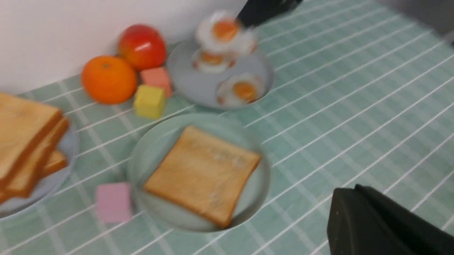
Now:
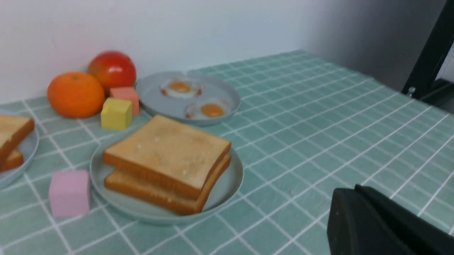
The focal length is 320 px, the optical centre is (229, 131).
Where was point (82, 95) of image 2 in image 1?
[116, 85]
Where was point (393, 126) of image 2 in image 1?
[441, 103]
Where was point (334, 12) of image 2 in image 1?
out of view
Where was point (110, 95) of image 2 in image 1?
[142, 79]
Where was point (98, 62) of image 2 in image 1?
[127, 42]
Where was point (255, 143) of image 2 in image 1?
[287, 132]
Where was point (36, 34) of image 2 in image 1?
[65, 18]
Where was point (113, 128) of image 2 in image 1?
[148, 117]
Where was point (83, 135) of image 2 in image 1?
[120, 126]
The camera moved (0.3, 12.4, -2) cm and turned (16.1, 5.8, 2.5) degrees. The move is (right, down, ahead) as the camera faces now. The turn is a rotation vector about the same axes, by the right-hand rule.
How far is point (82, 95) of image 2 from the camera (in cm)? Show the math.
In image 1: (116, 85)
Lens distortion: small
Corrected for the turn = (116, 85) rotated by (-16.1, -5.8, -2.5) degrees = (78, 181)
Disparity in y = 181 - 95 = 86 px
Pixels from centre = 181 - 131 = 50 px
Depth = (focal length * move down - pixels from centre * move ahead) / disparity = (320 * 12.4 - 50 * (-2)) / 86 = (3968 - (-100)) / 86 = 4068 / 86 = 47.3 cm
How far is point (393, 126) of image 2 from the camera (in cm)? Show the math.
In image 1: (441, 103)
Lens distortion: small
Corrected for the turn = (441, 103) rotated by (-16.1, -5.8, -2.5) degrees = (400, 185)
Disparity in y = 185 - 126 = 59 px
Pixels from centre = 185 - 131 = 54 px
Depth = (focal length * move down - pixels from centre * move ahead) / disparity = (320 * 12.4 - 54 * (-2)) / 59 = (3968 - (-108)) / 59 = 4076 / 59 = 69.1 cm
